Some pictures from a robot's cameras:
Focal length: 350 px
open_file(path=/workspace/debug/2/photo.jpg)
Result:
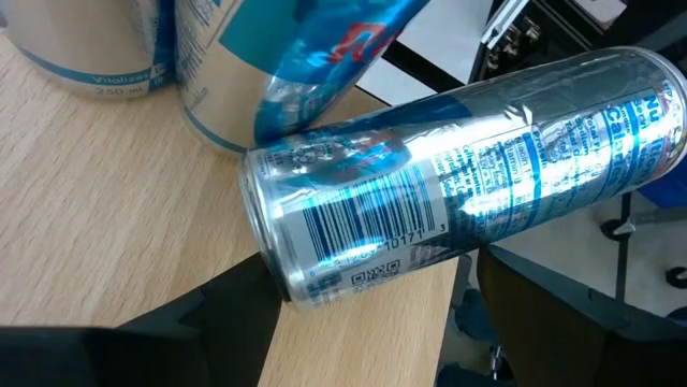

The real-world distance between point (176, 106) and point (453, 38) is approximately 39 centimeters.
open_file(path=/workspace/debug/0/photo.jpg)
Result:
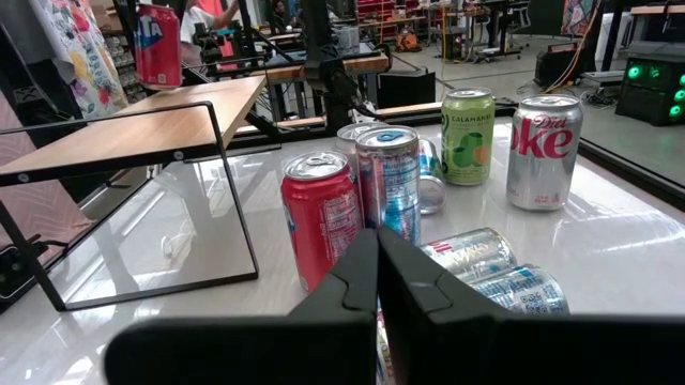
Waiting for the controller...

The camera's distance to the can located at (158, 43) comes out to 53 centimeters.
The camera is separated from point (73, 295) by 38 centimeters.
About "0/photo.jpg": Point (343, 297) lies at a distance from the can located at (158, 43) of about 60 centimeters.
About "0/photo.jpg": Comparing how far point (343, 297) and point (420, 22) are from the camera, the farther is point (420, 22).
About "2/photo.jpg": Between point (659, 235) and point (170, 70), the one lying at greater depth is point (659, 235).
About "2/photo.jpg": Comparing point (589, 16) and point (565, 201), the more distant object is point (589, 16).
